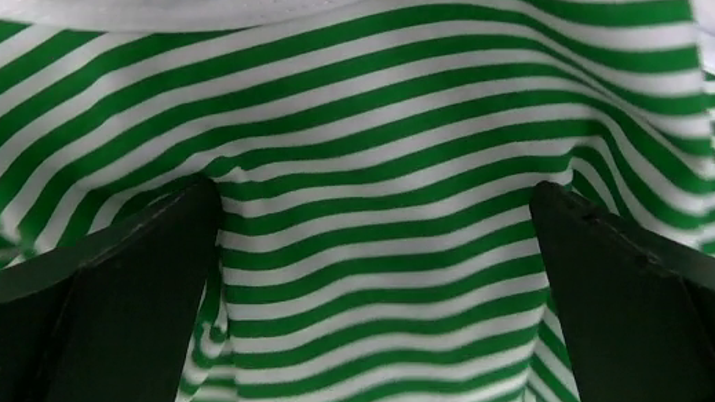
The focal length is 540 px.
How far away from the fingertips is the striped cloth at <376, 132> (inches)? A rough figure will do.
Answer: 1
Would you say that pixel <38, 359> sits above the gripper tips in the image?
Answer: no
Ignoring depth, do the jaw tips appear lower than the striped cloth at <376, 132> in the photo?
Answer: yes
